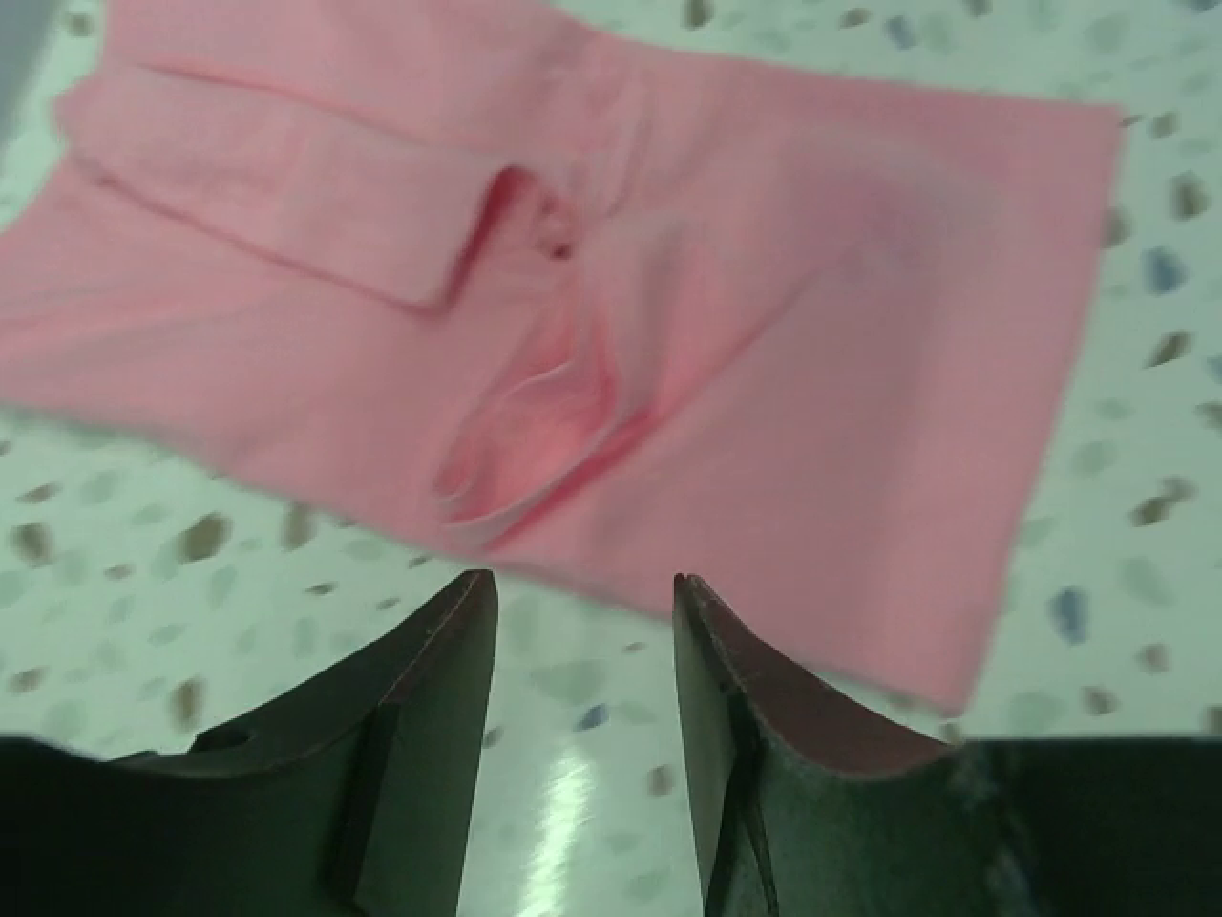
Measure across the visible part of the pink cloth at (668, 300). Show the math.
Physical size: about 41.9 cm
Edge pixels: (59, 117), (1052, 415)
Size in pixels = sqrt((1052 - 59)^2 + (415 - 117)^2) = 1037 px
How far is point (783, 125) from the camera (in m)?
0.301
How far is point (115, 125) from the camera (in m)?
0.311
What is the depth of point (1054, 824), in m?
0.032
